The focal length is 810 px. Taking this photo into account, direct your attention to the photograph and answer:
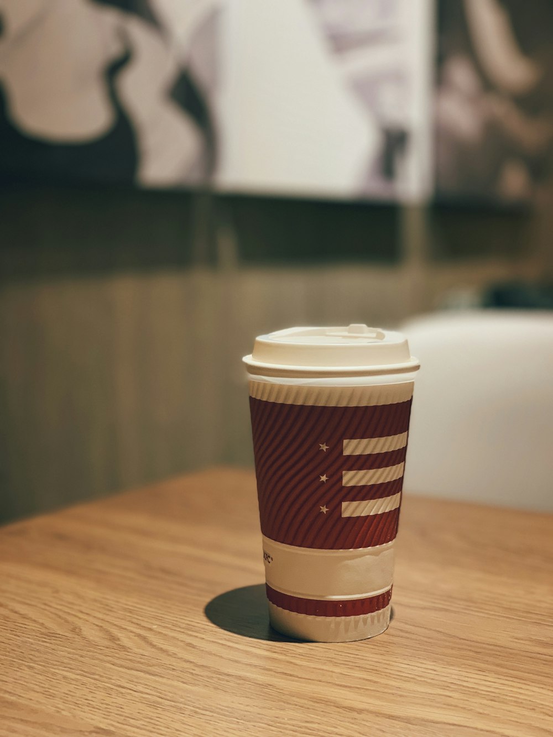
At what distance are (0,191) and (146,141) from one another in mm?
350

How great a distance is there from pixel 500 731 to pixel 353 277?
7.39 feet

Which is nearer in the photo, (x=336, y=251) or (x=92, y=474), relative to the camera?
(x=92, y=474)

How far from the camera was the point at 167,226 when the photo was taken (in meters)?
1.97

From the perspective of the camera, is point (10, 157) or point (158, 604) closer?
point (158, 604)

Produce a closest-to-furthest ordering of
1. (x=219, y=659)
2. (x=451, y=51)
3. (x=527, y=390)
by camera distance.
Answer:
1. (x=219, y=659)
2. (x=527, y=390)
3. (x=451, y=51)

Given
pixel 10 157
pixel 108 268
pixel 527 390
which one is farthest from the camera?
pixel 108 268

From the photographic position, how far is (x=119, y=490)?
75.7 inches

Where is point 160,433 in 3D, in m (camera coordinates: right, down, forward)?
(-0.29, 0.16, 2.01)

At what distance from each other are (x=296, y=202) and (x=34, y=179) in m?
0.92

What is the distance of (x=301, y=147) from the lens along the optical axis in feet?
7.21

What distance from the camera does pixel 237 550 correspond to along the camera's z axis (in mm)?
669

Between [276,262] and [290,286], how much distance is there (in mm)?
89

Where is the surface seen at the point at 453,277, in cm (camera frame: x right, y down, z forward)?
(69, -35, 314)

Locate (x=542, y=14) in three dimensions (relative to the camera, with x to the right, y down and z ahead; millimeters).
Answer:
(1180, -1574, 3602)

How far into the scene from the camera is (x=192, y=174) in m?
1.92

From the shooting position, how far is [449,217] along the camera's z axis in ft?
10.1

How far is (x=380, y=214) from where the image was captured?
265 centimetres

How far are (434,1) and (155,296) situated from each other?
1525 mm

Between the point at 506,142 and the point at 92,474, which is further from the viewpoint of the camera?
the point at 506,142

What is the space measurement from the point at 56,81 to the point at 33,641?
4.38 feet

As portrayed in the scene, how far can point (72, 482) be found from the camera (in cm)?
180

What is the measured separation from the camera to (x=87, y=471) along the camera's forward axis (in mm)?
1834
